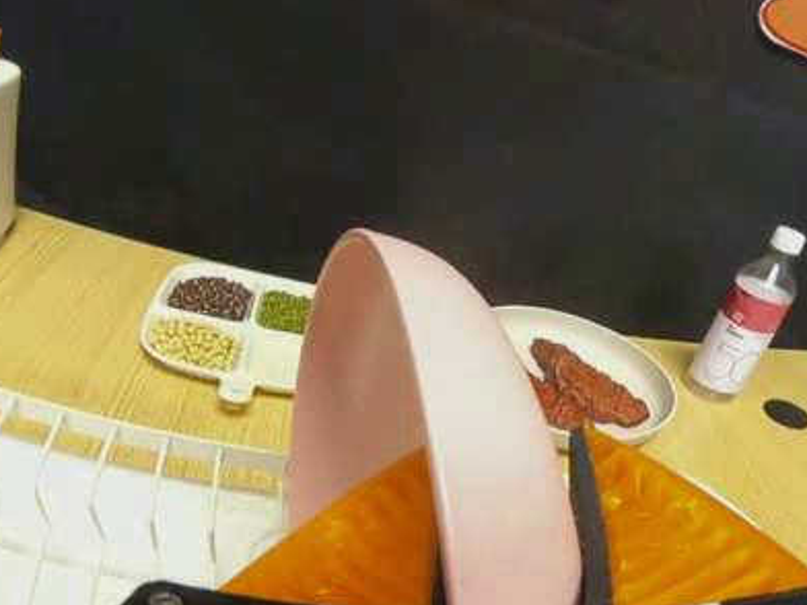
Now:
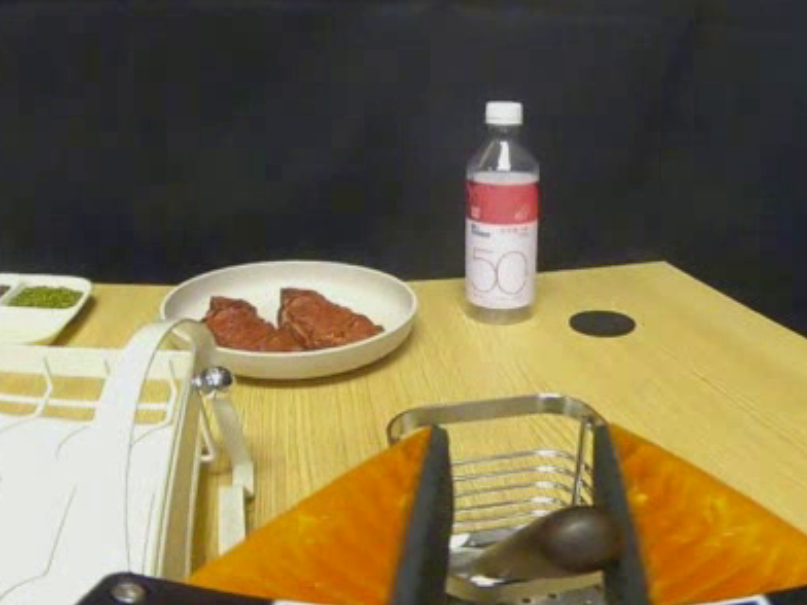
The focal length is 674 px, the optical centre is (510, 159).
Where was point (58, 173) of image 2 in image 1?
[290, 157]
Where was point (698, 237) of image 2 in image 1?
out of view
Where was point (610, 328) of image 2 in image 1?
[794, 420]
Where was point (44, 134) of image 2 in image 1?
[285, 113]
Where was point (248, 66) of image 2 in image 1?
[532, 103]
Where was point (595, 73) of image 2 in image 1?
out of view
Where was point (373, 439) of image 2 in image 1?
hidden
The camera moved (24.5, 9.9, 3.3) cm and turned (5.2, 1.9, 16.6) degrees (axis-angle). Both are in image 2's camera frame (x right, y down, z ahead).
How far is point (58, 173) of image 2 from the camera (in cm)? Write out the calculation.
Same point in image 1: (290, 157)
Lens distortion: too large to triangulate
Estimated depth ≈ 57.6 cm
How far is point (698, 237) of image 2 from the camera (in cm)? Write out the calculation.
Same point in image 1: out of view, so can't triangulate
Estimated depth ≈ 75.7 cm
